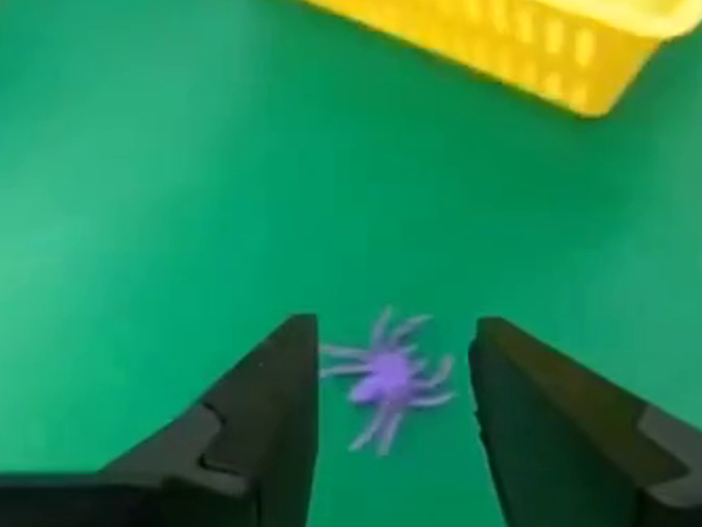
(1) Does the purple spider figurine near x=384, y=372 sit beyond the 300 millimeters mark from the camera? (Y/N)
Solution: N
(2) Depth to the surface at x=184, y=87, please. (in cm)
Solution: 22.4 centimeters
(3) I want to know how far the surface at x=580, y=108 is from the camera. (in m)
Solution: 0.190 meters
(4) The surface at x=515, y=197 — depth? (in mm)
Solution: 191 millimeters
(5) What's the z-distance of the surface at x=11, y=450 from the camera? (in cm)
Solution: 19.4 centimeters
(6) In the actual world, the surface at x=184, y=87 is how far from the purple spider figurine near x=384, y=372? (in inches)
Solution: 4.6 inches
